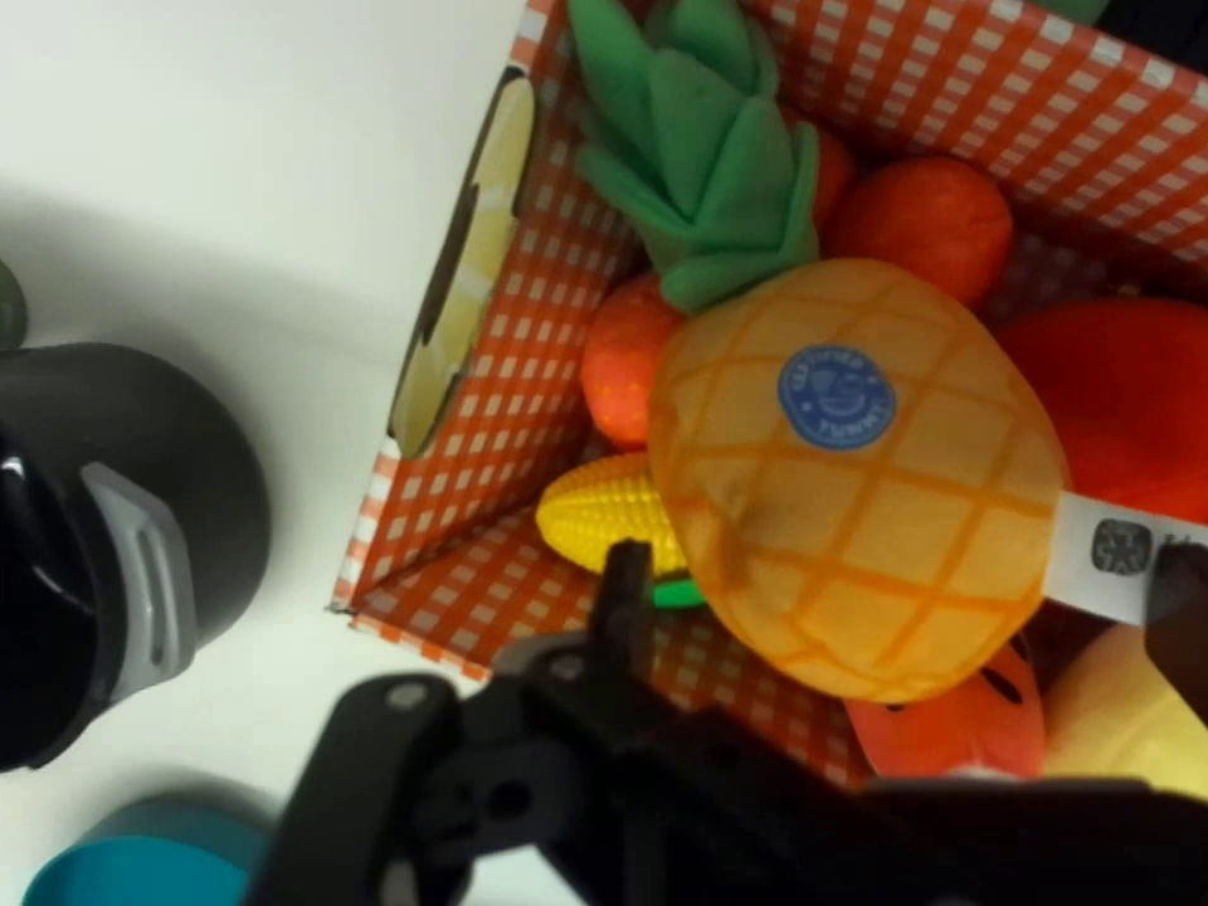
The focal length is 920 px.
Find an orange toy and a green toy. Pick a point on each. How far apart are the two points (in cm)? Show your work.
Orange toy: at (925, 218), depth ~ 22.8 cm
Green toy: at (696, 161), depth ~ 19.5 cm
Gap in the image plane ~ 5.6 cm
Depth gap = 22.8 - 19.5 = 3.3 cm
Straight-line distance = sqrt(gap in the image plane**2 + depth gap**2) = sqrt(5.6**2 + 3.3**2) = 6.5 cm
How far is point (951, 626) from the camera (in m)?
0.16
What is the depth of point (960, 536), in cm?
16.2
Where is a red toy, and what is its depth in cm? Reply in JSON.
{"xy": [634, 322], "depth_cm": 24.1}
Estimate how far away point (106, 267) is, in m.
0.30
